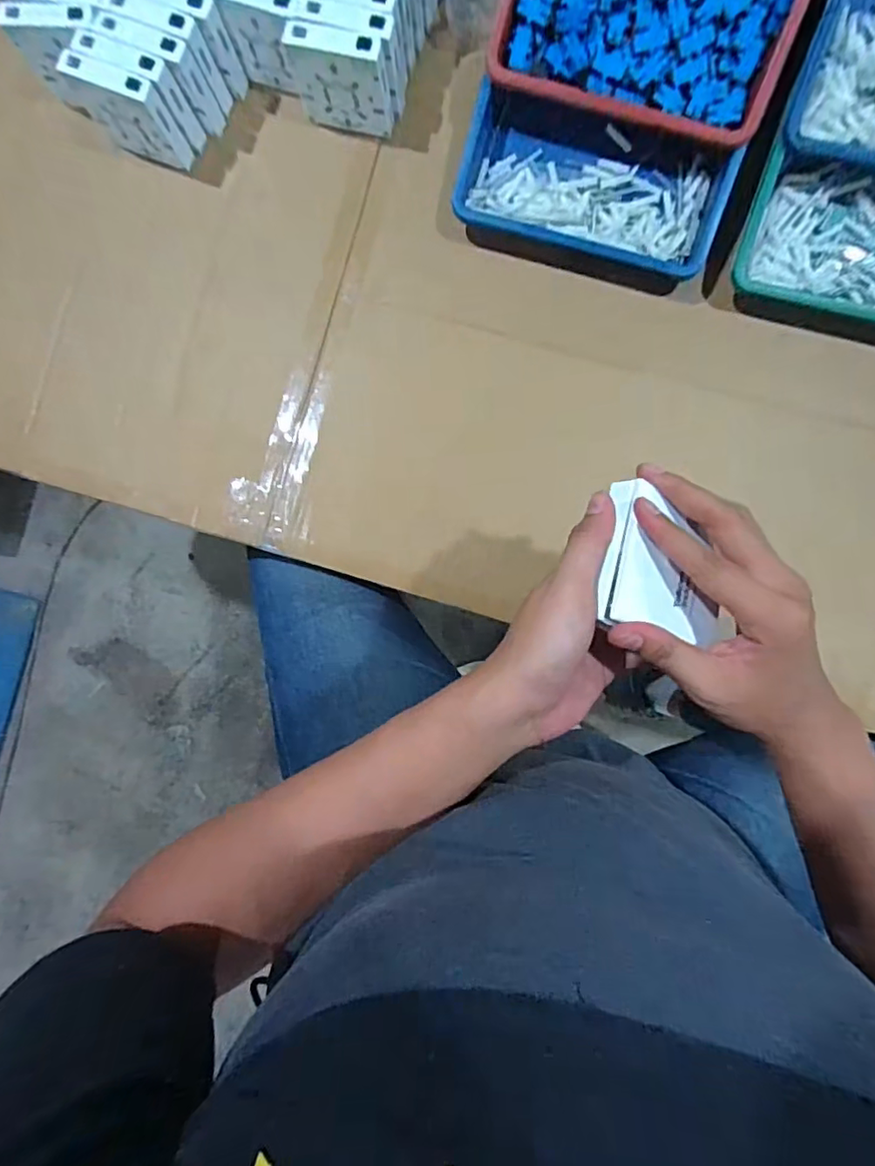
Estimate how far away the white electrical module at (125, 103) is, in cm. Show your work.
Opposite edges: (62, 51), (192, 167)
Real size ~ 16.5 cm
Apparent size = sqrt((192 - 62)**2 + (167 - 51)**2) = 174 px
Focal length ~ 580 px
Distance from the camera = focal length * real size / apparent size = 580 * 16.5 / 174 = 55.0 cm
